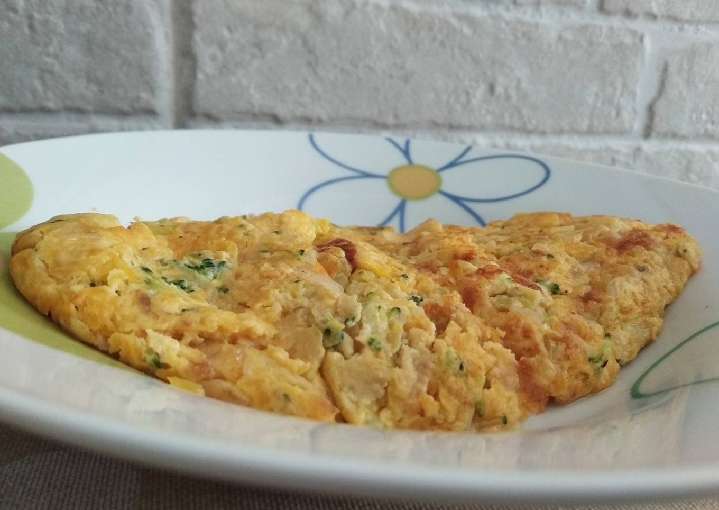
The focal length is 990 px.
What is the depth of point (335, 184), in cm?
37.7
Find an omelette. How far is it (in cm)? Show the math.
Location: (362, 311)
Edge pixels: (20, 290), (659, 321)
Span in pixels = √((659 - 20)² + (321 - 290)²) = 640 px
Physical span ≈ 17.5 cm
Depth = focal length × physical span / span in pixels = 990 × 17.5 / 640 = 27.1 cm
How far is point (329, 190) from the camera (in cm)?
37.5
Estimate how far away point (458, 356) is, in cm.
26.1
